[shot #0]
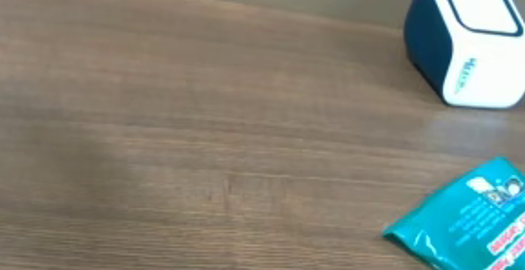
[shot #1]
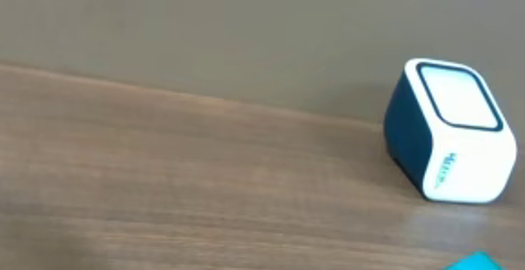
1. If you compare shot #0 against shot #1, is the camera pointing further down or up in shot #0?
down
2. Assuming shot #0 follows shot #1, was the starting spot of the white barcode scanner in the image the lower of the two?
yes
